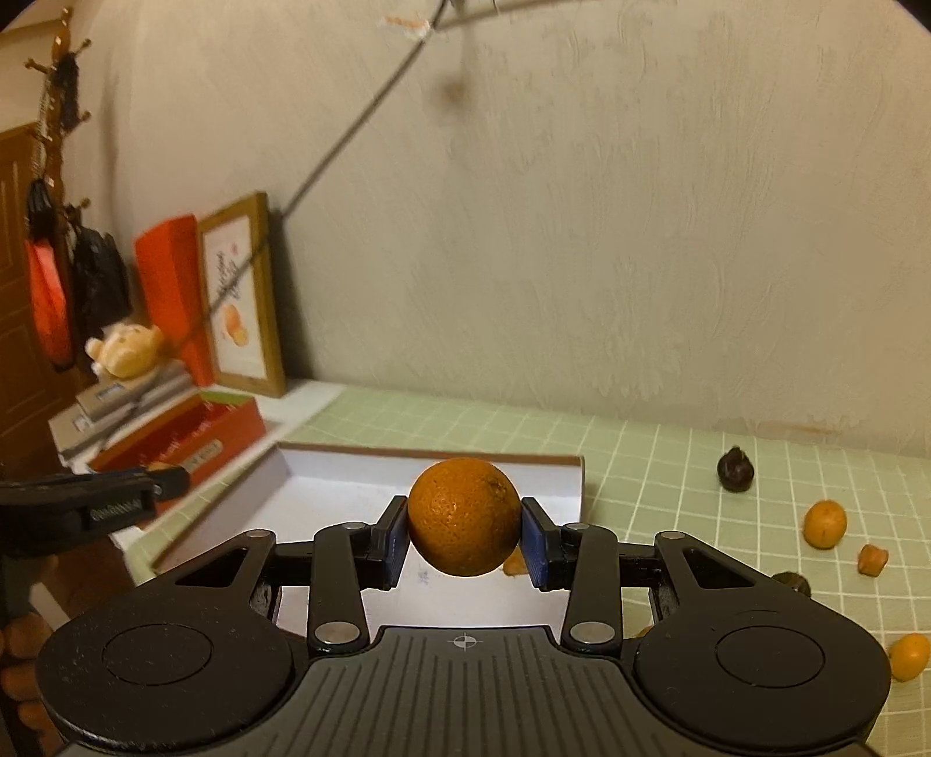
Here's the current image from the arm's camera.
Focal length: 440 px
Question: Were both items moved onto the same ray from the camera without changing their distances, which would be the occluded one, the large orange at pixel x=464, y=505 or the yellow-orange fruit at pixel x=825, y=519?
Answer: The yellow-orange fruit.

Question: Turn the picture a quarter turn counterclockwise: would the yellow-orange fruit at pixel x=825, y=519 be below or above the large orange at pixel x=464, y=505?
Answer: Above.

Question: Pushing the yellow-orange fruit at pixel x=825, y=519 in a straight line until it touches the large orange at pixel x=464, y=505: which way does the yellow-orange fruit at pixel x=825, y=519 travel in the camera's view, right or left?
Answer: Left.

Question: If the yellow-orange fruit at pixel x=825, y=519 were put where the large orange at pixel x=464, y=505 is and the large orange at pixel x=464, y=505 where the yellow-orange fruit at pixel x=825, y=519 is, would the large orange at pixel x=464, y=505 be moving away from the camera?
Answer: Yes.

